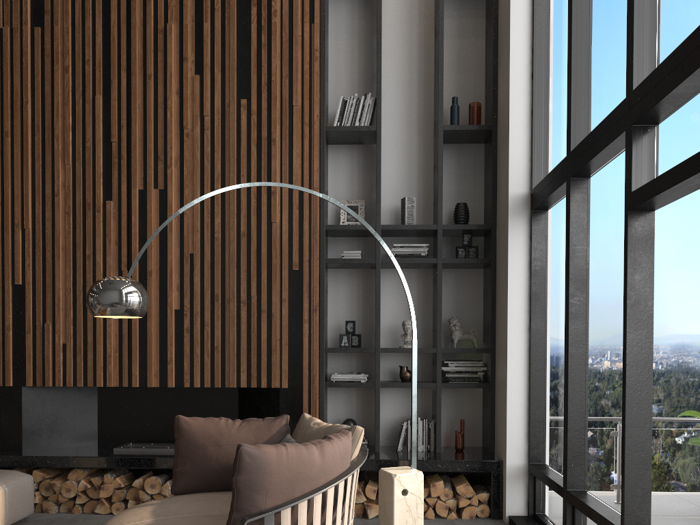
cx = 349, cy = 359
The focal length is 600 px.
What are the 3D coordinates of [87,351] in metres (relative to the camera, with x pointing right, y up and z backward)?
(-2.15, 0.07, -4.91)

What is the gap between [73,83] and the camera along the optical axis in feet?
16.0

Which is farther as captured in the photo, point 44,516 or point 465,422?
point 465,422

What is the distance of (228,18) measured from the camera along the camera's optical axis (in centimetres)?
482

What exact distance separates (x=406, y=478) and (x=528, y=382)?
4.35 ft

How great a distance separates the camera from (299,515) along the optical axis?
283cm

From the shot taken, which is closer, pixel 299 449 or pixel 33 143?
pixel 299 449

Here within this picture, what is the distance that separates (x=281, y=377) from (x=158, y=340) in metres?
1.06

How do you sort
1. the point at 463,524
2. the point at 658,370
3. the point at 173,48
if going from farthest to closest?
the point at 658,370 → the point at 173,48 → the point at 463,524

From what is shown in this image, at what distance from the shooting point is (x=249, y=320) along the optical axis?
16.0 feet

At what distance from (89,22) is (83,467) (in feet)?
11.8

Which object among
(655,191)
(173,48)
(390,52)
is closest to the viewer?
(655,191)

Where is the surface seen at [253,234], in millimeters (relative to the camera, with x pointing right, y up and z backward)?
(-777, 1017, -4838)

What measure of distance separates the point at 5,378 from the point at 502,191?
4323 millimetres

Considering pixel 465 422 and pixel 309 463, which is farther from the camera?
pixel 465 422

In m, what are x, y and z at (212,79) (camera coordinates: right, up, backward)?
(-1.12, 2.27, -4.84)

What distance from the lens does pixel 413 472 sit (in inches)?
155

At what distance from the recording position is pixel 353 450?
331 cm

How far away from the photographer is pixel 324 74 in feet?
16.3

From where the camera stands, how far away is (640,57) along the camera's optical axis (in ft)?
9.03

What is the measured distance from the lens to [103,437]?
5.38 m

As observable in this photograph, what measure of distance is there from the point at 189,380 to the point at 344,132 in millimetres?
2426

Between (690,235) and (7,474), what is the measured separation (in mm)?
22756
